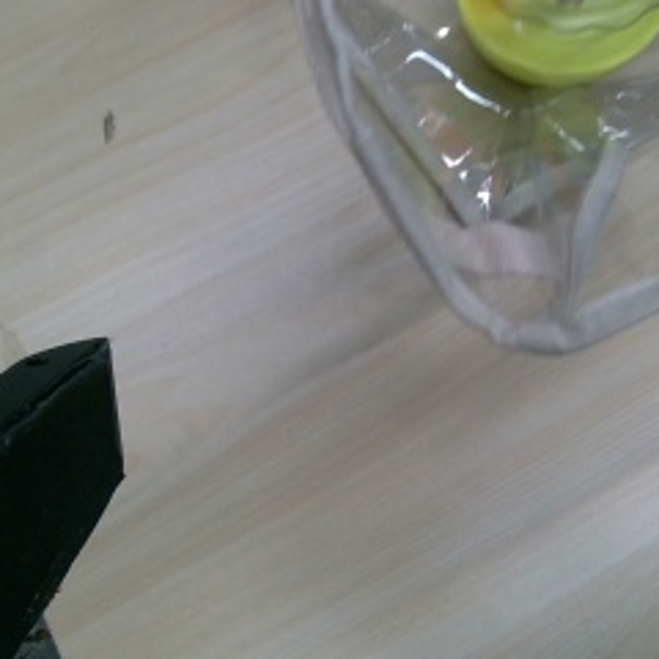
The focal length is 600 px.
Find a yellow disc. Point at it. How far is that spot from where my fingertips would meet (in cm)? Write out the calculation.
Where the fingertips would meet: pixel (407, 369), depth ≈ 11.4 cm
Yellow disc: pixel (553, 59), depth ≈ 24.0 cm
Forward = object depth − fingertip depth = 24.0 − 11.4 = 12.6 cm
Right of the fingertips ≈ 7.0 cm
Down from the fingertips ≈ -11.7 cm
Distance = √(forward² + right² + down²) = √(12.6² + 7.0² + (-11.7)²) = 18.6 cm
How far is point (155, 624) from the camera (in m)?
0.233
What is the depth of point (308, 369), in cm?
25.2
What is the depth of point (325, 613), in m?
0.232
